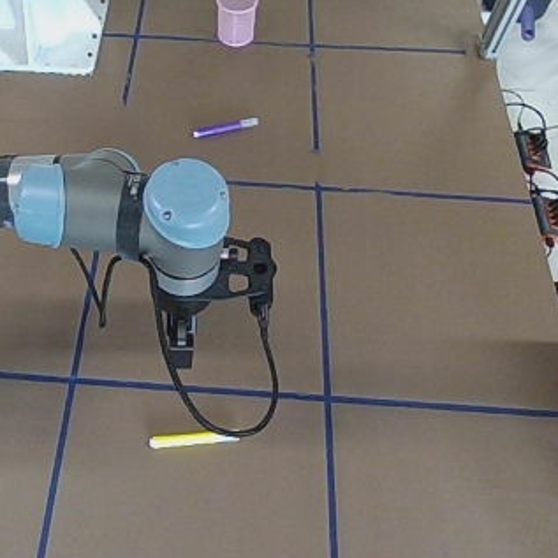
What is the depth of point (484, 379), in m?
1.03
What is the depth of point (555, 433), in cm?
97.8
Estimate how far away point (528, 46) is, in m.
1.62
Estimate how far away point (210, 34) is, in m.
1.49
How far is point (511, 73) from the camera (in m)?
1.56
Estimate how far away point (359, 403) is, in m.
1.00
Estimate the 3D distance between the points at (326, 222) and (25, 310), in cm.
55.5
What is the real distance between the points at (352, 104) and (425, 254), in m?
0.37
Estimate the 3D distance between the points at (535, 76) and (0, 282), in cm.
130.8
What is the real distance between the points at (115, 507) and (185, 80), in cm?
85.2
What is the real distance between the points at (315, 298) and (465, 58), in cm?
70.8
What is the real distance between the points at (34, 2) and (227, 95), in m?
0.45
